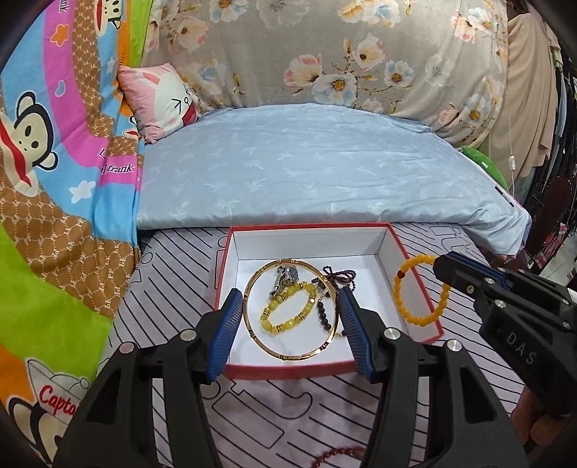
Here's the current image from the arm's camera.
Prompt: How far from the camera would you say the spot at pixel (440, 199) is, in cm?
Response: 42.5 cm

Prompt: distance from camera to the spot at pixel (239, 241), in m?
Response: 0.302 m

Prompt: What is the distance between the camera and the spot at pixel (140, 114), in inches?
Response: 22.7 in

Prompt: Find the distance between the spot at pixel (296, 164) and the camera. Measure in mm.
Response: 498 mm

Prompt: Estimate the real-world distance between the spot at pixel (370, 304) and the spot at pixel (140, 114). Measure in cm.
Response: 87.7 cm

